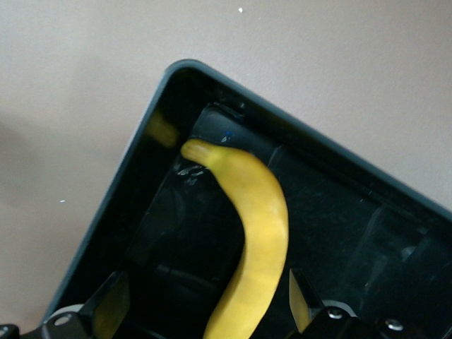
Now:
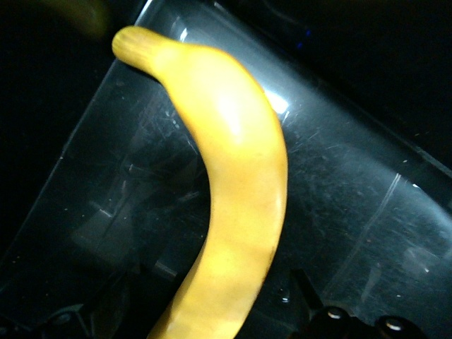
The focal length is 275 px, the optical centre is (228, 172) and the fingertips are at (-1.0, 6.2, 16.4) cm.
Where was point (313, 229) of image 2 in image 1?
[307, 246]
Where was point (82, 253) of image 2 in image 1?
[162, 274]
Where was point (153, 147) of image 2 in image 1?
[204, 203]
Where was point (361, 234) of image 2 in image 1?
[338, 247]
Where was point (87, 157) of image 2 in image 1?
[162, 212]
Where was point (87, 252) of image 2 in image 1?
[163, 271]
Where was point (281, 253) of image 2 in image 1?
[287, 263]
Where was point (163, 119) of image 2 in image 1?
[209, 186]
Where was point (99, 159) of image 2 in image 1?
[170, 214]
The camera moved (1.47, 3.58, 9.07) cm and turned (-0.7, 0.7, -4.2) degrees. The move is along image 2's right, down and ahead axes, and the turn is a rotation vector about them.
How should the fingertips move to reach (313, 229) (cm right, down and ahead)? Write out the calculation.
Match in image 1: (307, 246)
Lens distortion: small
Corrected for the turn = (307, 246) rotated by (0.7, -0.7, 4.2) degrees = (298, 248)
Disparity in y = 248 − 229 = 19 px
Pixels from centre = 248 − 172 = 76 px
Depth = (focal length × move down − pixels from centre × move ahead) ÷ disparity = (275 × 3.58 − 76 × 9.07) ÷ 19 = (984.5 − 689.32) ÷ 19 = 295.18 ÷ 19 = 15.5 cm
Right of the camera = (x − centre x) × depth ÷ focal length = (313 − 228) × 15.5 ÷ 275 = 4.8 cm
Down from the camera = (y − centre y) × depth ÷ focal length = (229 − 172) × 15.5 ÷ 275 = 3.2 cm
Offset = (right, down, depth) − fingertips = (4.8, 3.2, 15.5) − (-1.0, 6.2, 16.4) = (5.8, -3.0, -0.9) cm
Would the fingertips close on that exact spot? no
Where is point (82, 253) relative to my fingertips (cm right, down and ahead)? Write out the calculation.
Match in image 1: (162, 274)
Lens distortion: small
Corrected for the turn = (162, 274) rotated by (0.7, -0.7, 4.2) degrees = (152, 265)
Disparity in x = 152 − 82 = 70 px
Pixels from centre = 152 − 228 = -76 px
Depth = (focal length × move right − pixels from centre × move ahead) ÷ disparity = (275 × 1.47 − (-76) × 9.07) ÷ 70 = (404.25 − (-689.32)) ÷ 70 = 1093.57 ÷ 70 = 15.6 cm
Right of the camera = (x − centre x) × depth ÷ focal length = (82 − 228) × 15.6 ÷ 275 = -8.3 cm
Down from the camera = (y − centre y) × depth ÷ focal length = (253 − 172) × 15.6 ÷ 275 = 4.6 cm
Offset = (right, down, depth) − fingertips = (-8.3, 4.6, 15.6) − (-1.0, 6.2, 16.4) = (-7.3, -1.6, -0.8) cm
Would the fingertips close on that exact spot? no
